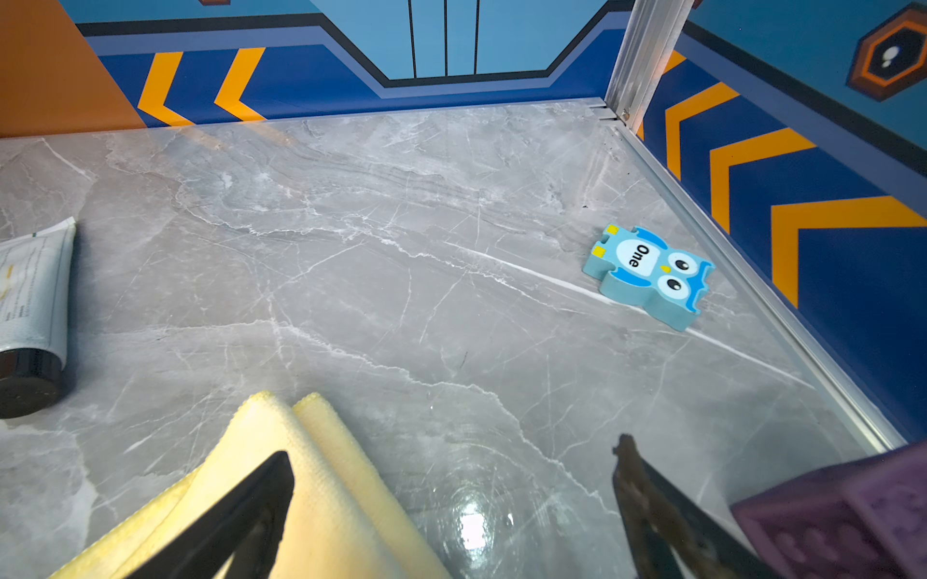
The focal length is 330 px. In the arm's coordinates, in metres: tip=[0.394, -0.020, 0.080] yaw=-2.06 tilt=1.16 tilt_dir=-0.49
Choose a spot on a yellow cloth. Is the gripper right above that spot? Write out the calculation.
Yellow cloth: pixel (333, 544)
Going straight down, the gripper lands at: (455, 506)
Offset right in the picture ≈ -0.044 m
Offset up in the picture ≈ -0.015 m
Picture right, in the arm's axes = (cos(yaw), sin(yaw)) = (cos(-2.06), sin(-2.06)) = (-0.470, -0.883)
Picture up, in the arm's axes = (-sin(yaw), cos(yaw)) = (0.883, -0.470)
Move = offset right × picture right + offset up × picture up = -0.044 × (-0.470, -0.883) + (-0.015) × (0.883, -0.470) = (0.007, 0.046) m
New position = tip + move = (0.394, -0.020) + (0.007, 0.046) = (0.401, 0.026) m
Length of the move = √(0.007² + 0.046²) = 0.047 m
Lined up (within 0.02 m)? 0.047 ≥ 0.02, so no
